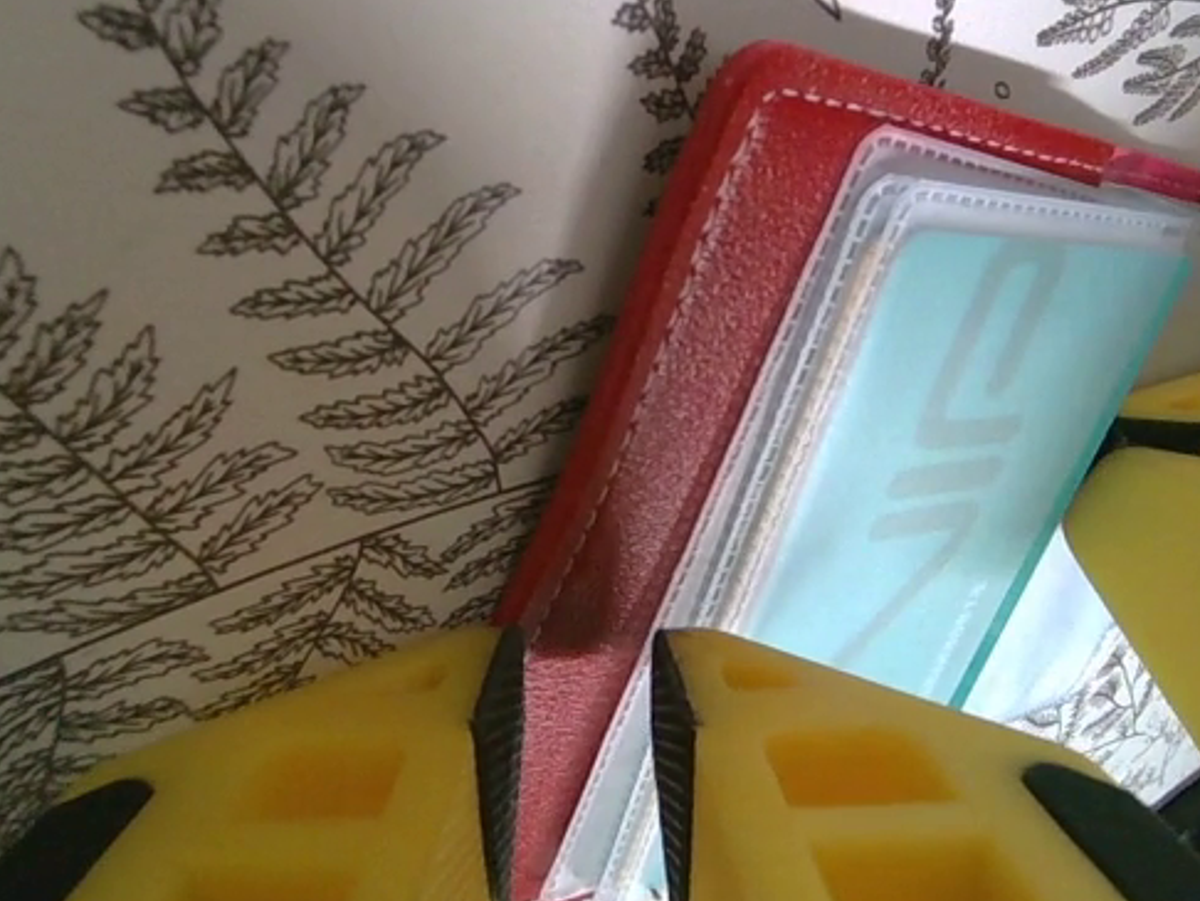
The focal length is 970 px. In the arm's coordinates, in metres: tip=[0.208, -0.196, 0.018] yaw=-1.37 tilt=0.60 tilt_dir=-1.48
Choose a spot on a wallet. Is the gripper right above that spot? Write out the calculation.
Wallet: at (902, 297)
Spot straight below the gripper: (580, 661)
Offset right in the picture ≈ 0.034 m
Offset up in the picture ≈ 0.033 m
Picture right, in the arm's axes = (cos(yaw), sin(yaw)) = (cos(-1.37), sin(-1.37)) = (0.199, -0.980)
Picture up, in the arm's axes = (-sin(yaw), cos(yaw)) = (0.980, 0.199)
Move = offset right × picture right + offset up × picture up = 0.034 × (0.199, -0.980) + 0.033 × (0.980, 0.199) = (0.039, -0.027) m
Target = tip + move = (0.208, -0.196) + (0.039, -0.027) = (0.247, -0.223) m
Length of the move = √(0.039² + (-0.027)²) = 0.047 m
Lined up (within 0.02 m)? 0.047 ≥ 0.02, so no
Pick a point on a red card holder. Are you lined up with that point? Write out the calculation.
Red card holder: at (788, 112)
Spot straight below the gripper: (580, 661)
Offset right in the picture ≈ 0.020 m
Offset up in the picture ≈ 0.053 m
Picture right, in the arm's axes = (cos(yaw), sin(yaw)) = (cos(-1.37), sin(-1.37)) = (0.199, -0.980)
Picture up, in the arm's axes = (-sin(yaw), cos(yaw)) = (0.980, 0.199)
Move = offset right × picture right + offset up × picture up = 0.020 × (0.199, -0.980) + 0.053 × (0.980, 0.199) = (0.056, -0.009) m
Target = tip + move = (0.208, -0.196) + (0.056, -0.009) = (0.264, -0.205) m
Length of the move = √(0.056² + (-0.009)²) = 0.057 m
Lined up (within 0.02 m)? 0.057 ≥ 0.02, so no
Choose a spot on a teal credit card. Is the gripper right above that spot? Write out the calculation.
Teal credit card: at (1001, 346)
Spot straight below the gripper: (580, 661)
Offset right in the picture ≈ 0.052 m
Offset up in the picture ≈ 0.021 m
Picture right, in the arm's axes = (cos(yaw), sin(yaw)) = (cos(-1.37), sin(-1.37)) = (0.199, -0.980)
Picture up, in the arm's axes = (-sin(yaw), cos(yaw)) = (0.980, 0.199)
Move = offset right × picture right + offset up × picture up = 0.052 × (0.199, -0.980) + 0.021 × (0.980, 0.199) = (0.031, -0.047) m
Target = tip + move = (0.208, -0.196) + (0.031, -0.047) = (0.239, -0.243) m
Length of the move = √(0.031² + (-0.047)²) = 0.056 m
Lined up (within 0.02 m)? 0.056 ≥ 0.02, so no
